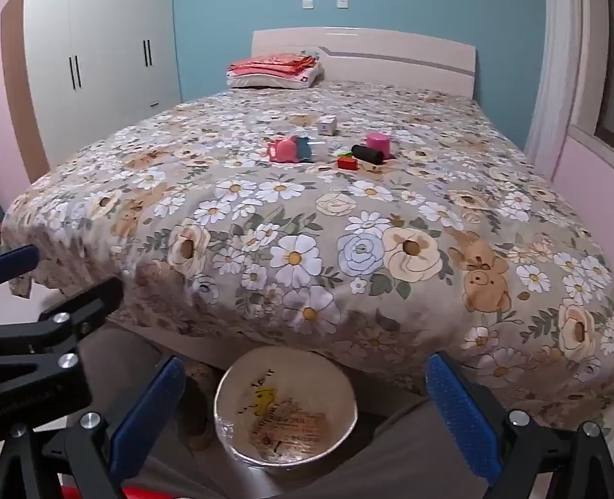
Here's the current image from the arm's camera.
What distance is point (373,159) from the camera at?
638 millimetres
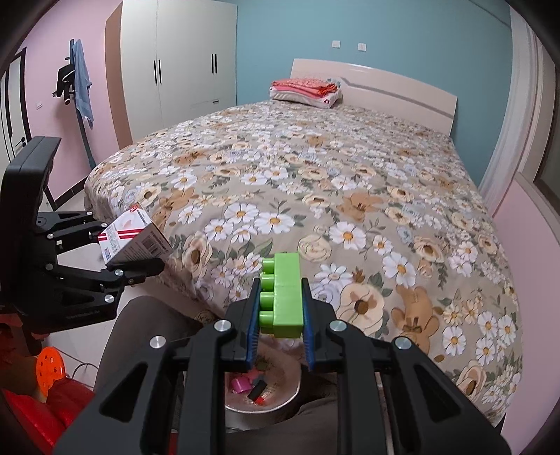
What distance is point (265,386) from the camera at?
617 millimetres
